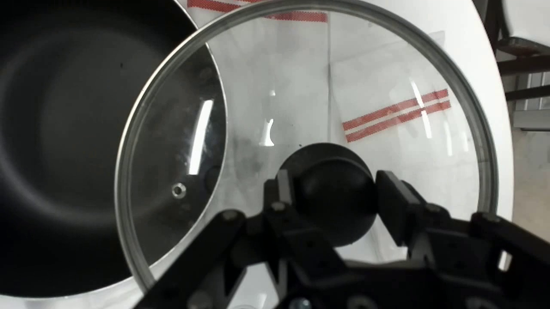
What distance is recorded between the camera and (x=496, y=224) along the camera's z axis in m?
0.115

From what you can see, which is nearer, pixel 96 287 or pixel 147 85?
pixel 147 85

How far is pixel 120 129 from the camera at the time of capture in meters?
0.318

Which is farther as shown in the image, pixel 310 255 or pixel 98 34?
pixel 98 34

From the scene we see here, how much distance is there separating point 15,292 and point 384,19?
0.325 m

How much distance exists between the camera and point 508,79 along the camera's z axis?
4.273 ft

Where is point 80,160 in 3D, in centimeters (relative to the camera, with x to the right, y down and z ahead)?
(-19.4, 0.5, 31.3)

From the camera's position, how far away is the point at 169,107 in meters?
0.207

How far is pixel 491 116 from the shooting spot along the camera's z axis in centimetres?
39.8

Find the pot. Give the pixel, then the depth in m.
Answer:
(73, 141), 0.311 m

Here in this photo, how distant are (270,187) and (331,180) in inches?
1.20

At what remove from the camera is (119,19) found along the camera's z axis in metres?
0.295

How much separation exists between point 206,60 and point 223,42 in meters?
0.130

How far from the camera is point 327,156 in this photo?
166 millimetres

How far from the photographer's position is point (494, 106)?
1.304ft

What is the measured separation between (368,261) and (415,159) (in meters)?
0.136

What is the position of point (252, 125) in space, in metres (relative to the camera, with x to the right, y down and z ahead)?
(-0.026, -0.034, 0.343)
